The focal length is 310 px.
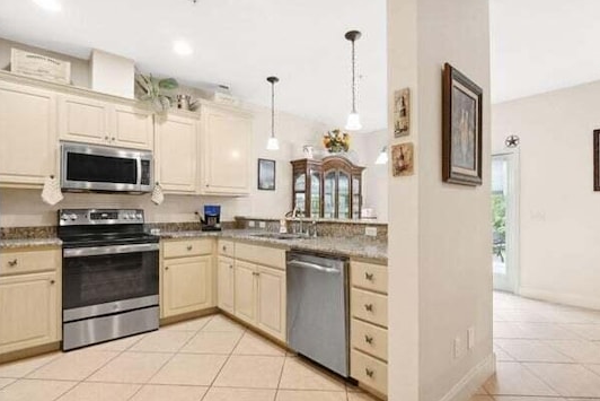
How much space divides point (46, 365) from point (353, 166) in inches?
186

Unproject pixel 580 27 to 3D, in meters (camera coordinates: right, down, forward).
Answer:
(2.29, -1.41, 2.55)

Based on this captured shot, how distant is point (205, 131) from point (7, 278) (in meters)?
2.17

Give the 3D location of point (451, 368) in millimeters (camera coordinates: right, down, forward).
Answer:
(859, 952, 1719)

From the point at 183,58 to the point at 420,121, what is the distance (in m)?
2.64

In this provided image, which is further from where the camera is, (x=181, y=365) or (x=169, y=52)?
(x=169, y=52)

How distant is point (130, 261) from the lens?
9.40 ft

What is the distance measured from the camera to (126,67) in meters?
3.21

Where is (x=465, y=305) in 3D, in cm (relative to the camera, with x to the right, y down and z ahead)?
(101, 64, 186)

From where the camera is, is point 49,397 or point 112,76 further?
point 112,76

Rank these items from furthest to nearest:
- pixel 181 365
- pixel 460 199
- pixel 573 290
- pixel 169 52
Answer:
pixel 573 290, pixel 169 52, pixel 181 365, pixel 460 199

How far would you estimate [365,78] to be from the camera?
3.65 m

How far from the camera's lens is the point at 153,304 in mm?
2979

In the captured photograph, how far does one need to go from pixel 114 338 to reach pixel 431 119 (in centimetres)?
305

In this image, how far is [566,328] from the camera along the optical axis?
2.95 m

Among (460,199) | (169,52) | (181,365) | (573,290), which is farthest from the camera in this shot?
(573,290)

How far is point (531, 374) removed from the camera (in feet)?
6.96

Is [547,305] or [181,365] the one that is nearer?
[181,365]

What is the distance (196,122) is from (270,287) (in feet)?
6.88

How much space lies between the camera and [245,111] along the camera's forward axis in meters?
3.92

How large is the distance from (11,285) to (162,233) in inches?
51.0

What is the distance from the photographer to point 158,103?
329 cm

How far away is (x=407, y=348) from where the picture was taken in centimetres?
150
